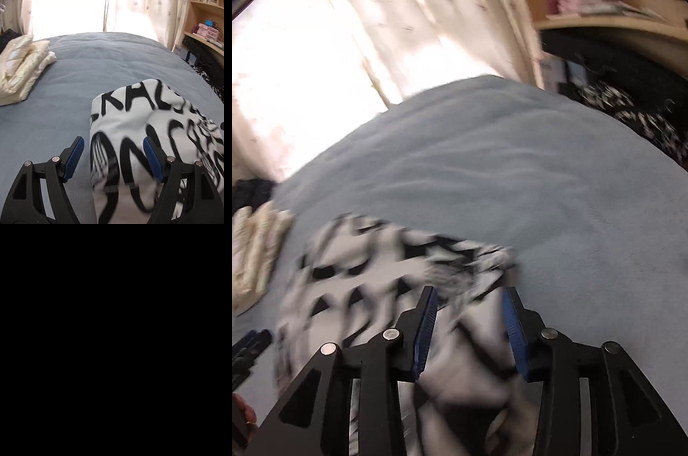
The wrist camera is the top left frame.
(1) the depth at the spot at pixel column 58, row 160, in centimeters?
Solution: I'd say 7.0 centimeters.
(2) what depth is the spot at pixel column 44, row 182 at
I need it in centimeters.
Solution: The spot at pixel column 44, row 182 sits about 13.7 centimeters away.
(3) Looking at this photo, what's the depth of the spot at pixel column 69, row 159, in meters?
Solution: 0.075 meters from the camera.
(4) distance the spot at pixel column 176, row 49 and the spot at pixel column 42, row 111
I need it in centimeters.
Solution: Straight line: 153.4 centimeters.
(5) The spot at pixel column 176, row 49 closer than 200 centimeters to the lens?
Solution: yes
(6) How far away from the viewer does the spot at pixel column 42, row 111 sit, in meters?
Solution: Its depth is about 0.240 meters.
